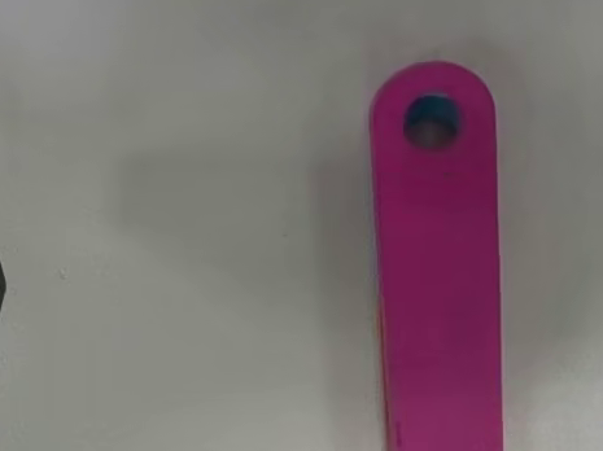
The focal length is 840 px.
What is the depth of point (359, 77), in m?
0.139
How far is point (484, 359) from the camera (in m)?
0.146
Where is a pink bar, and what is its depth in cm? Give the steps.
Location: (436, 182)
Edges: (386, 397), (501, 393)
Size in pixels = sqrt((501 - 386)^2 + (397 - 393)^2) = 115 px
Physical size: about 2.0 cm
Distance = focal length * physical size / size in pixels = 840 * 2.0 / 115 = 14.6 cm
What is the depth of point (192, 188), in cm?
14.5
